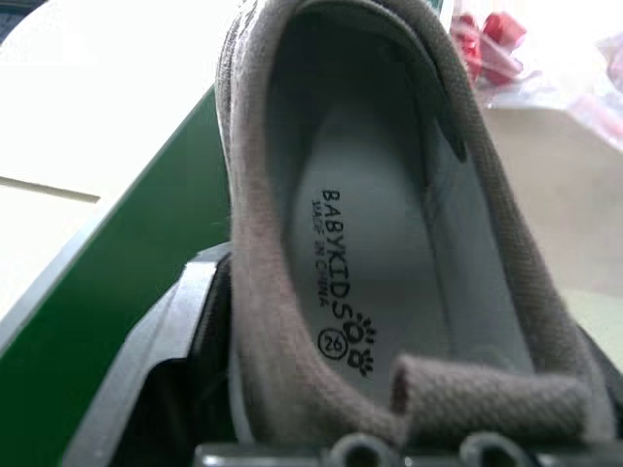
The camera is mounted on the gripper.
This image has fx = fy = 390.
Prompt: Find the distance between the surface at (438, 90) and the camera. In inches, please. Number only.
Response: 3.3

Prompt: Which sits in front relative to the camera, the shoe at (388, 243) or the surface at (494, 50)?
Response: shoe at (388, 243)

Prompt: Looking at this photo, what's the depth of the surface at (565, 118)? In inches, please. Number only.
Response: 10.6

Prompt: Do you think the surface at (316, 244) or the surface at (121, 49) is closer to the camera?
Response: surface at (316, 244)

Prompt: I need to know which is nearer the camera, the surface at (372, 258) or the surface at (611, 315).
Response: surface at (372, 258)

